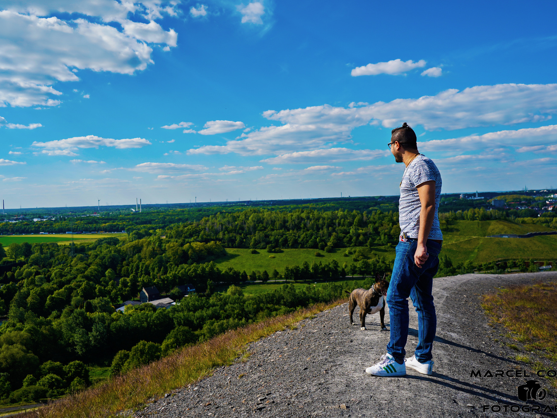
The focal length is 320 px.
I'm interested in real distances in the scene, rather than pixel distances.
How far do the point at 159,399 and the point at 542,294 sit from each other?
1500 centimetres

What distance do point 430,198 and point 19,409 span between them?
20.1 meters

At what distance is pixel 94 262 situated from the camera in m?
78.5

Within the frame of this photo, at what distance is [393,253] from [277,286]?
34274mm

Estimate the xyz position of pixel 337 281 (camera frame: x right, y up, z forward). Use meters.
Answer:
(11.05, -13.63, 60.07)

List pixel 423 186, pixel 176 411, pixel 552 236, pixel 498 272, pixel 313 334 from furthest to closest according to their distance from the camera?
pixel 552 236 > pixel 498 272 > pixel 313 334 > pixel 176 411 > pixel 423 186

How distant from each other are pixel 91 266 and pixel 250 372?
81.4 m

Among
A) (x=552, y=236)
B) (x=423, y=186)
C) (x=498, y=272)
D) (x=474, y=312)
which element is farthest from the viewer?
(x=552, y=236)

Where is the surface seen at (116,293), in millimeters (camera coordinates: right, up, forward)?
(-30933, -16279, 61136)

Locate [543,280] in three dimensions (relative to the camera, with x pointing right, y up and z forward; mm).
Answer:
(15591, -4239, 18734)

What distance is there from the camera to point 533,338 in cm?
678

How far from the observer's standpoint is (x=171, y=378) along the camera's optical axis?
18.4 ft

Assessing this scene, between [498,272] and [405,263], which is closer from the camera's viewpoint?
[405,263]

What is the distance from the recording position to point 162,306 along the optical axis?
165ft

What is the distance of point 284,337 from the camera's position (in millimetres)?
7591

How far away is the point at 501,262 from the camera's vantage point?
52.7 metres

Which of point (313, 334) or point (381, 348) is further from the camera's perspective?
point (313, 334)

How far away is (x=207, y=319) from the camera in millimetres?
32237

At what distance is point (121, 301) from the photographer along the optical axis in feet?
196

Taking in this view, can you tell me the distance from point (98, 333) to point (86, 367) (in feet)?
14.8

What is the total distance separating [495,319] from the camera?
848 cm

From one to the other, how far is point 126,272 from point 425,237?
83.8 m

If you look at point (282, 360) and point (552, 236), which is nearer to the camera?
point (282, 360)
